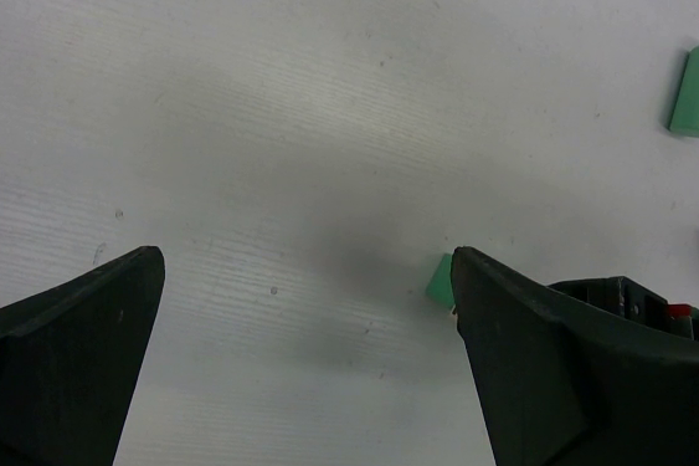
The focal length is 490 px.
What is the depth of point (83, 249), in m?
0.238
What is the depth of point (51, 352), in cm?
9.3
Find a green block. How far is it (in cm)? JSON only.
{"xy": [695, 118], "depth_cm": 32.7}
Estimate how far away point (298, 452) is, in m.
0.287
